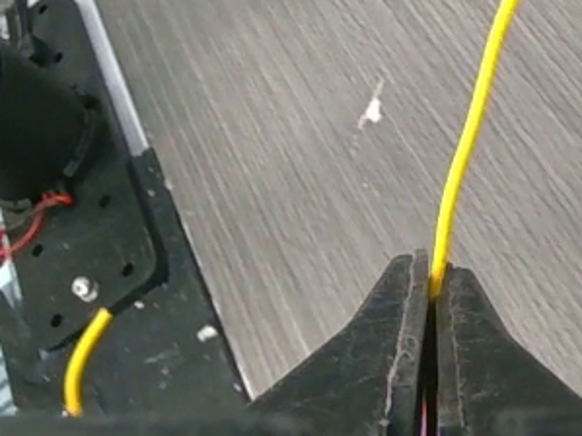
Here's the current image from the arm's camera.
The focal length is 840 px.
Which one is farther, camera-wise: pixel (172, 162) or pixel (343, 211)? pixel (172, 162)
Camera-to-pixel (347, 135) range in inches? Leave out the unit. 14.2
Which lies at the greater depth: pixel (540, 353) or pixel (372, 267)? pixel (372, 267)
